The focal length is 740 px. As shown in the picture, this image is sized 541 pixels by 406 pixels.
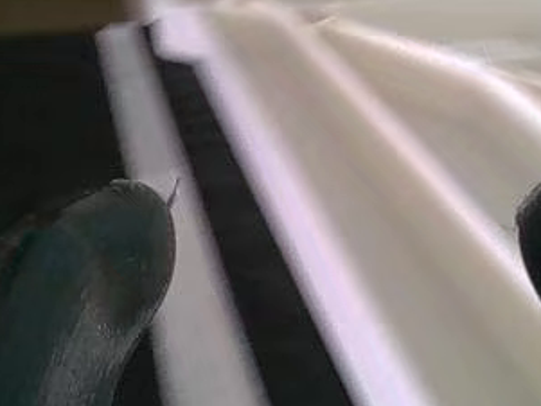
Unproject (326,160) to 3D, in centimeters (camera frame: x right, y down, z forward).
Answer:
(2.5, -1.9, 32.0)

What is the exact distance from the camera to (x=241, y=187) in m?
0.330

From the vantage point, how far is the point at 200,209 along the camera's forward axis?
0.316 m

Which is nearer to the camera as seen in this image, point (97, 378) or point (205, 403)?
point (97, 378)

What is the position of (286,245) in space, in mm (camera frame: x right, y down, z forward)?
(7, 16, 285)

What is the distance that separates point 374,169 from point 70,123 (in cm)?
17.6

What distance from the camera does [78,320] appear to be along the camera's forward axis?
0.233 ft

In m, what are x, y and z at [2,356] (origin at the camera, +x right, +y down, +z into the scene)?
(-0.022, 0.013, 0.062)

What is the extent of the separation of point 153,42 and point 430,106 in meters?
0.207

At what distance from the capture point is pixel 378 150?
330 mm

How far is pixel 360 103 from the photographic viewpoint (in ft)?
1.211

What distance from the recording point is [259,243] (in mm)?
288

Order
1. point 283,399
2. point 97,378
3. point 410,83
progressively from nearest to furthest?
point 97,378 < point 283,399 < point 410,83

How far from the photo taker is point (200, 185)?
0.335m

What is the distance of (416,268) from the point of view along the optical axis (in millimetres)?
247

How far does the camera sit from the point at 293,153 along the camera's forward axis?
0.328 metres

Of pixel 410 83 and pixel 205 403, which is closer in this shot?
pixel 205 403

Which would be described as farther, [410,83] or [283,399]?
[410,83]

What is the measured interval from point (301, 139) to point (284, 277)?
9.6cm

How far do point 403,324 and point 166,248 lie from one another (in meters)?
0.136

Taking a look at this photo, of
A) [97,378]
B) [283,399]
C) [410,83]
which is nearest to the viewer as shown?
[97,378]

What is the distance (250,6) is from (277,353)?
0.980 ft

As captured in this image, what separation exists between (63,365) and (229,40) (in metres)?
0.406
